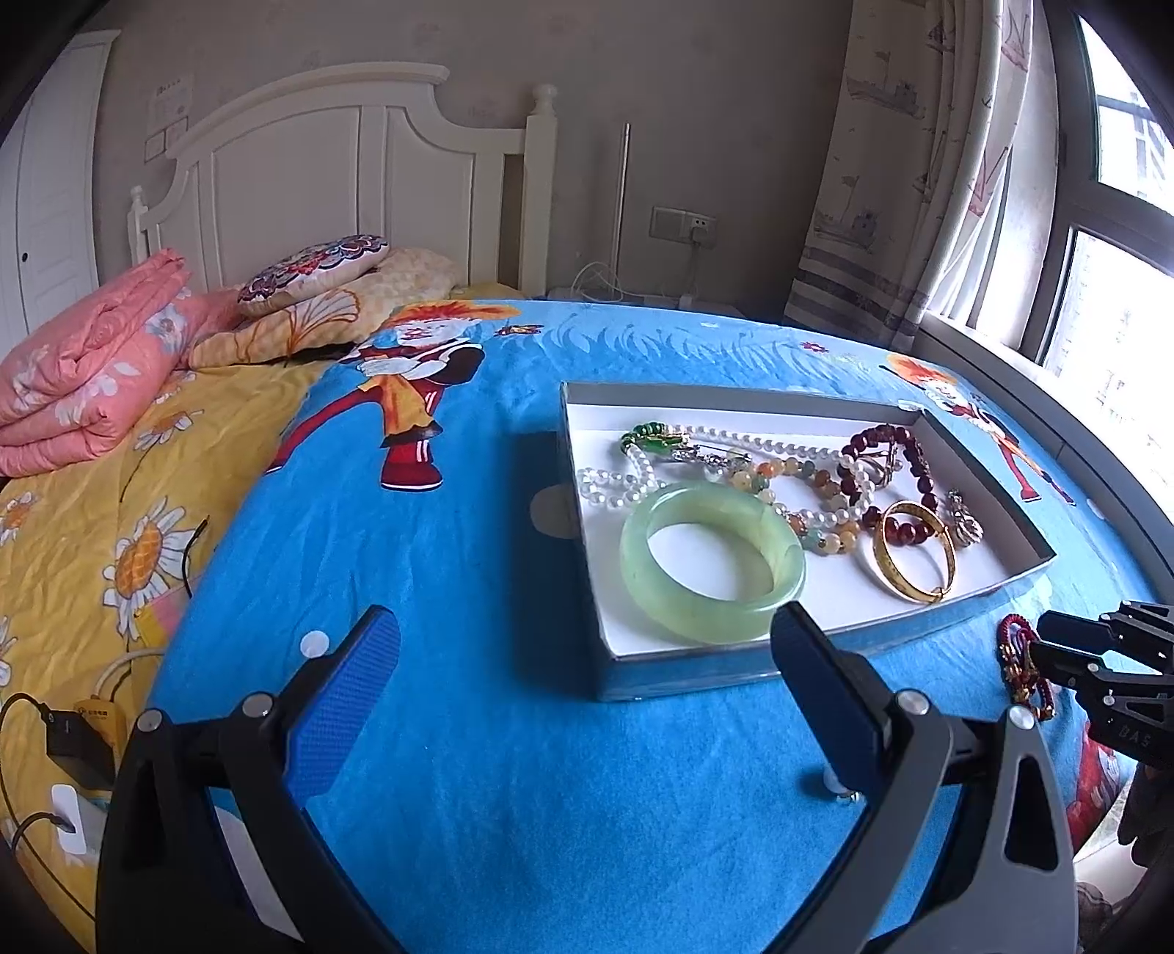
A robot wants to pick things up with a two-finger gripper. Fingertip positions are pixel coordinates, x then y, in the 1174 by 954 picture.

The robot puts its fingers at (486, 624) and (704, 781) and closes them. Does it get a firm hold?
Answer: No

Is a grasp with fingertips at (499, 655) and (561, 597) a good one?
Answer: No

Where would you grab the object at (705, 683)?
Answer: [[605, 736], [663, 647]]

